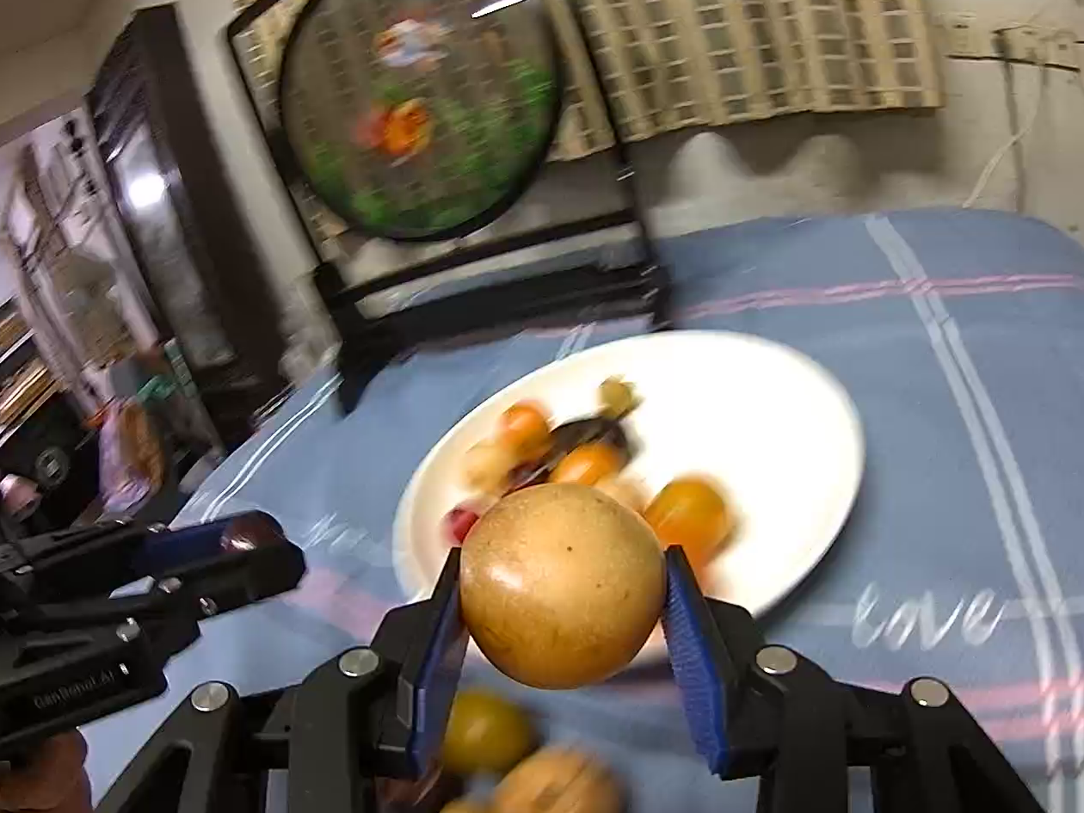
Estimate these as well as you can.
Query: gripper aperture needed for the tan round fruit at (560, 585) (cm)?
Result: 4.3 cm wide.
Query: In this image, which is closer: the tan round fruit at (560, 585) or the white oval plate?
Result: The tan round fruit is nearer.
